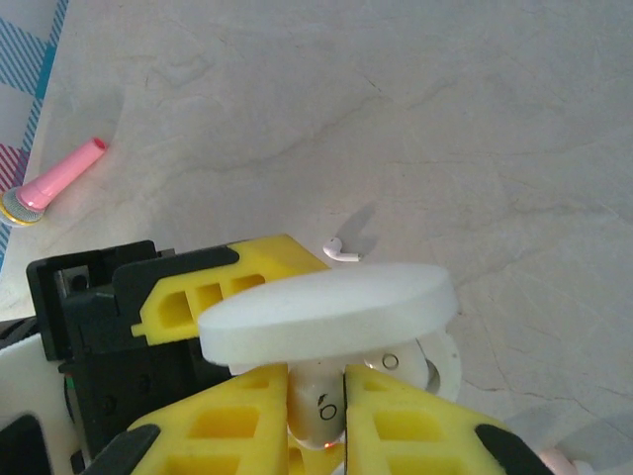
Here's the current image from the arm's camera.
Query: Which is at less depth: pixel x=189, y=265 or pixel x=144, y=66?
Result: Of pixel x=189, y=265 and pixel x=144, y=66, the one in front from the camera's view is pixel x=189, y=265.
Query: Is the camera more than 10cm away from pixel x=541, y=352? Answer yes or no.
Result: yes
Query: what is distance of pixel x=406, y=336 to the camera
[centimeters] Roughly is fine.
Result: The distance between the lens and pixel x=406, y=336 is 7cm.
